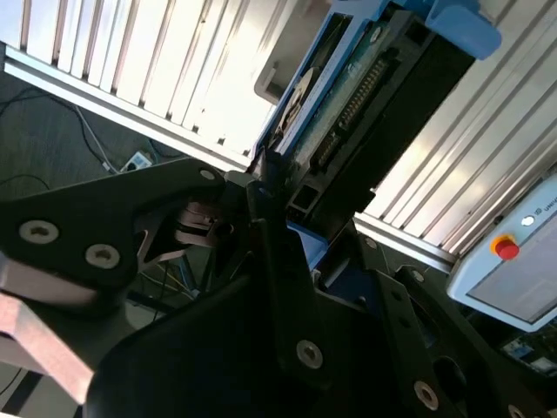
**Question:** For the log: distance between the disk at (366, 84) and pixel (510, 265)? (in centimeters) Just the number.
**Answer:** 56.7

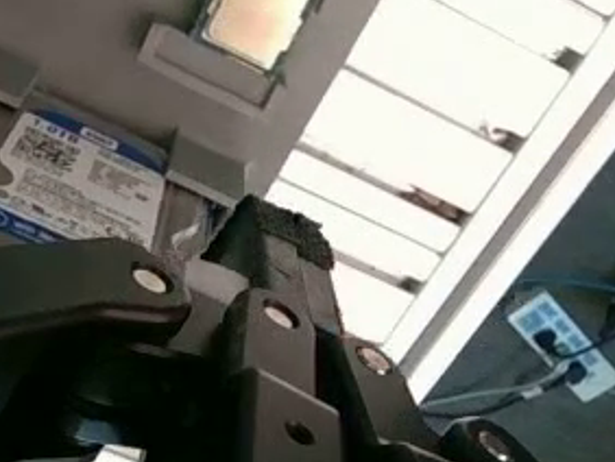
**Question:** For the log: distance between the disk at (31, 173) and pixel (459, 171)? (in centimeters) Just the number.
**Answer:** 18.8

